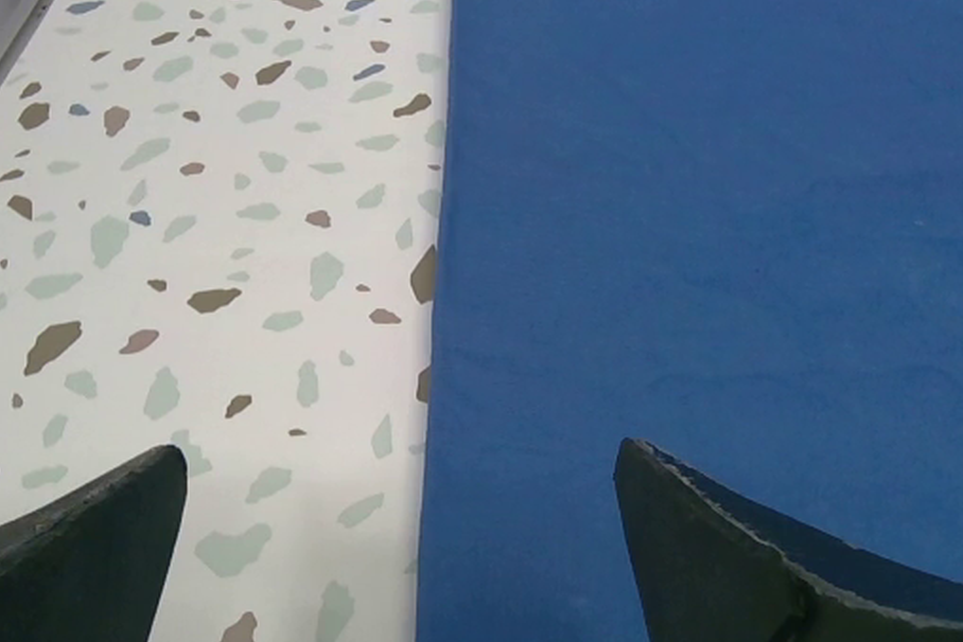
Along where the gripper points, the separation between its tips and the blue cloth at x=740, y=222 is 129 mm.
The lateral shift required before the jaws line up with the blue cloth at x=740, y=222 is 117 mm to the right.
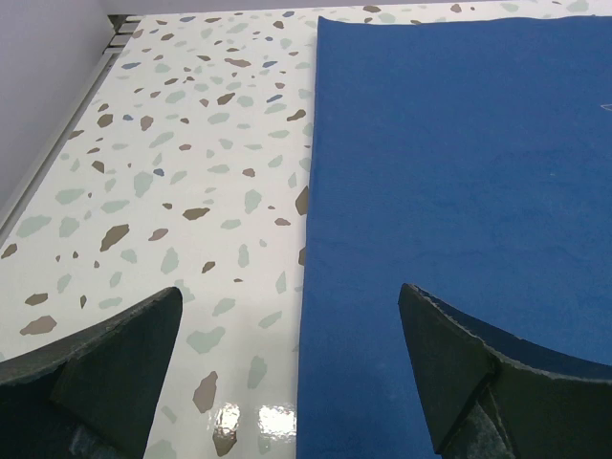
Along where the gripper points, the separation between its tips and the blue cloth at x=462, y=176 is 127 mm.
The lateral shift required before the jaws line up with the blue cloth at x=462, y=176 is 117 mm to the right.
